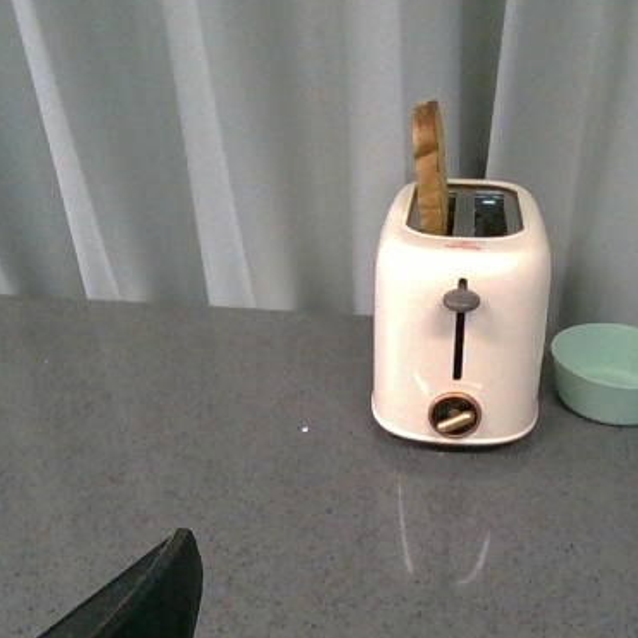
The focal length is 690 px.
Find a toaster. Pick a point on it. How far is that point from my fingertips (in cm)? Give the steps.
Where the fingertips would meet: at (467, 558), depth ~ 10.2 cm
Toaster: at (460, 296), depth ~ 45.1 cm
Forward = object depth - fingertip depth = 45.1 - 10.2 = 34.9 cm
Right of the fingertips ~ 2.6 cm
Down from the fingertips ~ -9.8 cm
Distance = sqrt(forward**2 + right**2 + down**2) = sqrt(34.9**2 + 2.6**2 + (-9.8)**2) = 36.3 cm
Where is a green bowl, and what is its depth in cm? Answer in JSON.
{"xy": [604, 391], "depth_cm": 55.6}
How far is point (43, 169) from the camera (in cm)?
73.3
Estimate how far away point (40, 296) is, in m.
0.834
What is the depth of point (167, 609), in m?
0.088
